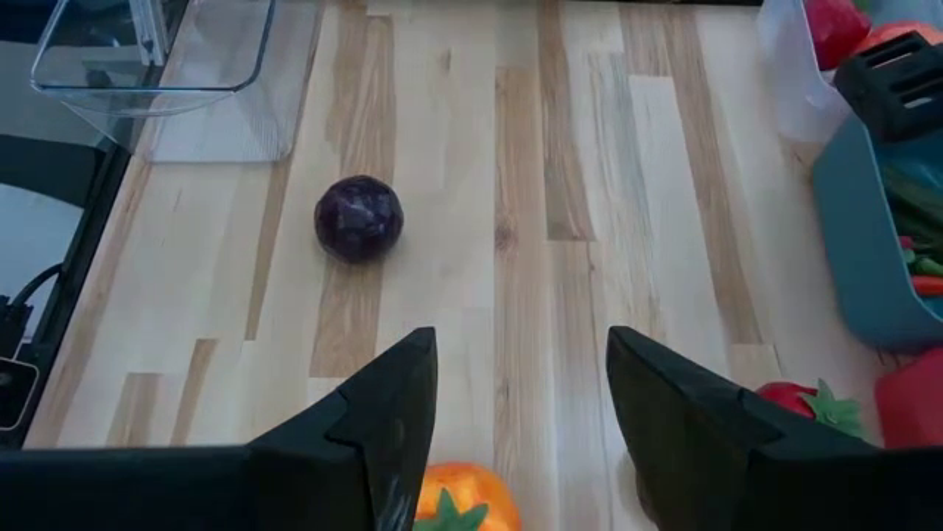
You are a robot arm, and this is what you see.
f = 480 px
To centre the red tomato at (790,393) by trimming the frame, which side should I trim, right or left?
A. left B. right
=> A
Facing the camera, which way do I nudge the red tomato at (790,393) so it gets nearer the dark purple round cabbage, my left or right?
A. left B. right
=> B
